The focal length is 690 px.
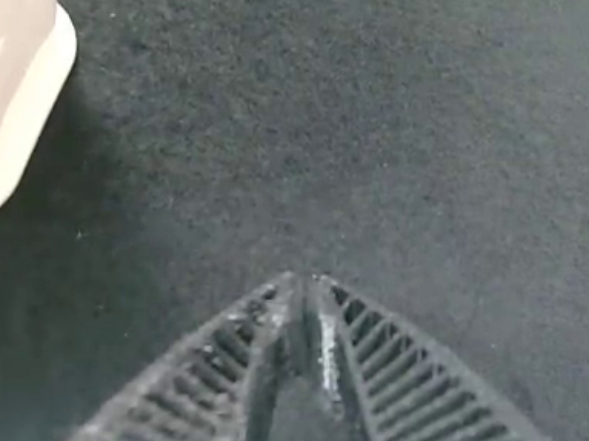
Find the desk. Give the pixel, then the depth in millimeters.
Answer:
(525, 74), 269 millimeters

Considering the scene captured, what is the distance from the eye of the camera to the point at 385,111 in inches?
9.79

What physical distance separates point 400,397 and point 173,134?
147 mm

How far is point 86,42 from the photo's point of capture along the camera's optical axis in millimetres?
235

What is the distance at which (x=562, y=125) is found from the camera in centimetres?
26.3

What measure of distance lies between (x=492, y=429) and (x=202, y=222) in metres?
0.139

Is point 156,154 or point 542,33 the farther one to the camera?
point 542,33

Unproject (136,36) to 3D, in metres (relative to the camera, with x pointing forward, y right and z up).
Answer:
(0.239, -0.052, 0.061)

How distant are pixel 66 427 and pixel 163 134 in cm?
9.1

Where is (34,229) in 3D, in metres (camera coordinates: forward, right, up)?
(0.209, -0.072, -0.003)

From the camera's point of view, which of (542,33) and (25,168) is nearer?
(25,168)

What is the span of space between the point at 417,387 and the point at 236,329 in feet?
0.114

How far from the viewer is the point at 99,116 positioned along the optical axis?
226 millimetres

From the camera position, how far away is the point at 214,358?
0.115 m

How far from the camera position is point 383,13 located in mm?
265

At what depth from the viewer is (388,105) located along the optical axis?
9.84 inches

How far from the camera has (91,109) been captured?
0.226 m

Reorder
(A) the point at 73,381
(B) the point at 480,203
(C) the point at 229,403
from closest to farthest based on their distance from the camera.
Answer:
(C) the point at 229,403, (A) the point at 73,381, (B) the point at 480,203
